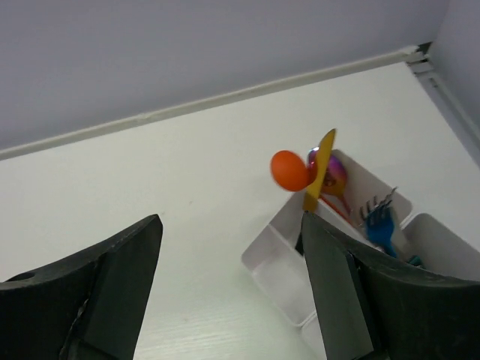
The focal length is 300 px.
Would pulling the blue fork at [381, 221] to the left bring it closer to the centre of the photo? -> yes
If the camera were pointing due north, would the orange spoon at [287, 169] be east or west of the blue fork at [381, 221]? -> west
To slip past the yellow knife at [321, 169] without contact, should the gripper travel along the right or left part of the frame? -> left
